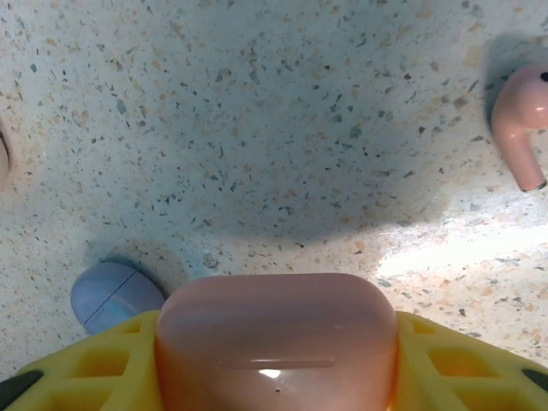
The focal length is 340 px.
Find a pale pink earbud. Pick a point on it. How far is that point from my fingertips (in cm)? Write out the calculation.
Where the fingertips would meet: pixel (280, 333), depth ≈ 9.3 cm
Pale pink earbud: pixel (520, 110), depth ≈ 7.8 cm
Forward = object depth − fingertip depth = 7.8 − 9.3 = -1.5 cm
Right of the fingertips ≈ 5.6 cm
Down from the fingertips ≈ -5.8 cm
Distance = √(forward² + right² + down²) = √((-1.5)² + 5.6² + (-5.8)²) = 8.2 cm
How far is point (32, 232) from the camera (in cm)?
17.6
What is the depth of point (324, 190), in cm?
11.5
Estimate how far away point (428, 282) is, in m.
0.12
